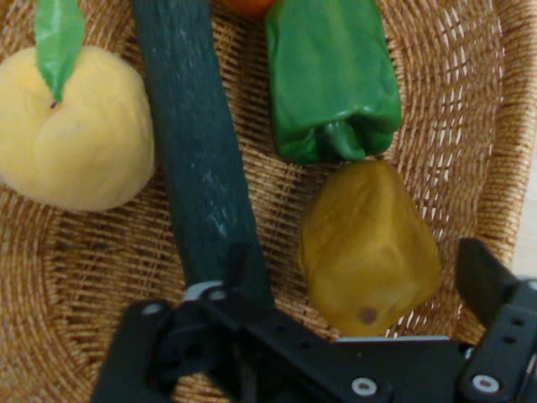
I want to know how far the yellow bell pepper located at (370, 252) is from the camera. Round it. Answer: about 21 cm
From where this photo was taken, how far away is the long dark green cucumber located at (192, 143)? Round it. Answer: about 23 cm
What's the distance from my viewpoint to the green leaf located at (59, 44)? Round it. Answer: about 22 cm
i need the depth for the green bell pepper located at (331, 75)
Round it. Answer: about 24 cm
